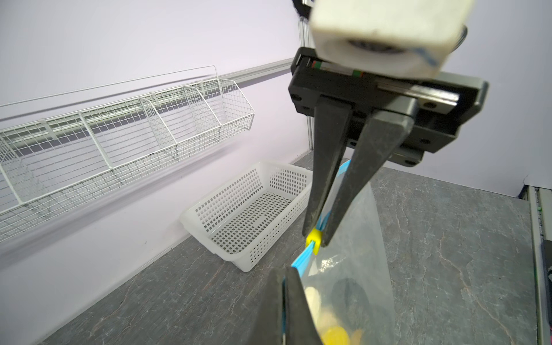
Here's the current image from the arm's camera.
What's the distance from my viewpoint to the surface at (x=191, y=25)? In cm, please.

about 50.8 cm

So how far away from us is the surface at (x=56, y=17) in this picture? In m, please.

about 0.351 m

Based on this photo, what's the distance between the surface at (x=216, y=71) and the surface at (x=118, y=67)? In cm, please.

about 22.8 cm

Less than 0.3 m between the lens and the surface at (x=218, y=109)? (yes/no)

no

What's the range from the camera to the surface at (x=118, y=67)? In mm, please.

about 423 mm

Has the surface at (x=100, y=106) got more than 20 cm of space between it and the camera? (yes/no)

yes

